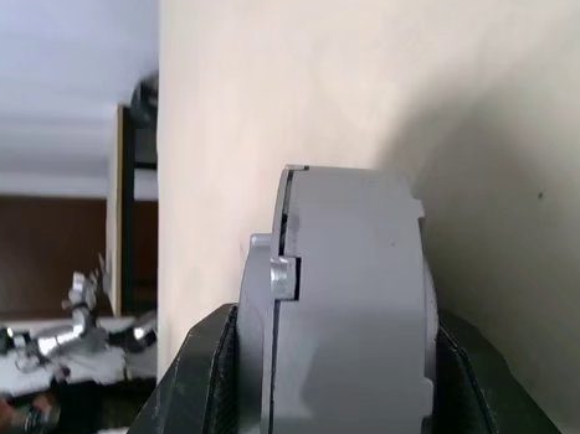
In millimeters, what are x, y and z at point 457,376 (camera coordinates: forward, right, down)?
(73, 25, 24)

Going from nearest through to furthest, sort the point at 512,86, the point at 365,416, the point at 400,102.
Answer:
1. the point at 365,416
2. the point at 512,86
3. the point at 400,102

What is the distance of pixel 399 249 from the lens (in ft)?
0.256

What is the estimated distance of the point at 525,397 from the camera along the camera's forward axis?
67 millimetres

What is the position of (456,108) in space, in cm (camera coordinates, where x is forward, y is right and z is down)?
(11.3, 3.8, -2.4)

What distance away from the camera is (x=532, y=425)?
64 mm

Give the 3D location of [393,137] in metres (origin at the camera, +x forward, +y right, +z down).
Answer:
(0.137, 0.028, -0.022)

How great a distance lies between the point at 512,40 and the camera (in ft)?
0.325

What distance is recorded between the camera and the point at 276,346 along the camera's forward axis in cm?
7.1

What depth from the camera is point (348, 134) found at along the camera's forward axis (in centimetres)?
16.1

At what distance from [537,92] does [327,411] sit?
0.069 metres

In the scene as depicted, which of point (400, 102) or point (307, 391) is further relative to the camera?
point (400, 102)

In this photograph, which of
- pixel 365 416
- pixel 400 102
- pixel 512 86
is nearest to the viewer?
pixel 365 416

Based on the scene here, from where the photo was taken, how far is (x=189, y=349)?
7.5 centimetres

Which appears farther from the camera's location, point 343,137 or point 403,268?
point 343,137

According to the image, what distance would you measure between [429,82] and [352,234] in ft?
0.202

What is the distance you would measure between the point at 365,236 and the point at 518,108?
0.043m

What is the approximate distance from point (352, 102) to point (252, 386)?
109mm

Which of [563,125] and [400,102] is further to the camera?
[400,102]

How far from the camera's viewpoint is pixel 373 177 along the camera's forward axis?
91mm

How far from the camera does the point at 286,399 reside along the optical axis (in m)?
0.070

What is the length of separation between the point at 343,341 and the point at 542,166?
0.165 ft
